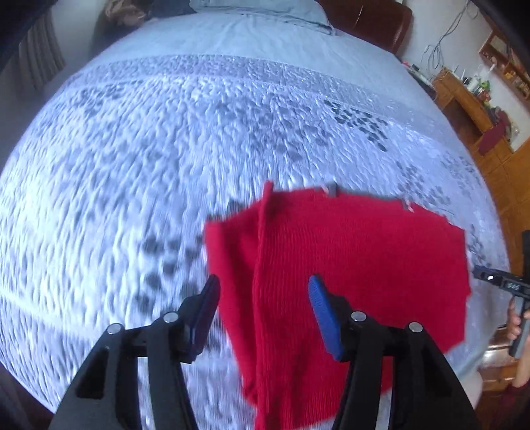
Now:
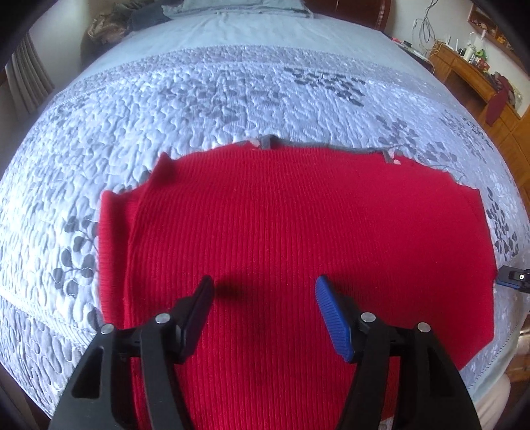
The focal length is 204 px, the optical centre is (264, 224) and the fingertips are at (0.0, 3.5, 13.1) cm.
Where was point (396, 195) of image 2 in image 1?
[410, 236]
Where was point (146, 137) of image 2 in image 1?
[221, 160]
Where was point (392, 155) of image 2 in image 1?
[408, 203]
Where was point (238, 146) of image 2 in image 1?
[315, 192]
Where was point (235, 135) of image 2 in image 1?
[305, 177]
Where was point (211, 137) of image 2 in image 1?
[286, 175]
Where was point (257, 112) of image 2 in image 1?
[313, 152]
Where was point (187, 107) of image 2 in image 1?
[252, 133]
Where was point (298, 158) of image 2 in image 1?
[353, 205]
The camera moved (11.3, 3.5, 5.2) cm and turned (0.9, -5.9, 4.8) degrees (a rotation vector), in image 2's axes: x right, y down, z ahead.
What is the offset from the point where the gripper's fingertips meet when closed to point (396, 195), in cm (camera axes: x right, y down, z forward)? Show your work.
Same point in image 1: (410, 236)
Lens distortion: too large to triangulate
Depth by eye ≈ 17.9 cm
Right of the camera ≈ 13.7 cm
Down from the camera ≈ -3.1 cm
From the fingertips = (right, down, depth) - fingertips = (13.7, -3.1, 17.9) - (0.0, 3.5, 13.1) = (13.7, -6.6, 4.8) cm
Would the fingertips close on that exact spot? no
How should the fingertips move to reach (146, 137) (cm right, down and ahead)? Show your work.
Same point in image 1: (221, 160)
Lens distortion: too large to triangulate
Depth by eye ≈ 21.3 cm
Right of the camera ≈ -15.2 cm
Down from the camera ≈ -11.3 cm
From the fingertips = (right, down, depth) - fingertips = (-15.2, -11.3, 21.3) - (0.0, 3.5, 13.1) = (-15.2, -14.8, 8.2) cm
Would the fingertips close on that exact spot? no
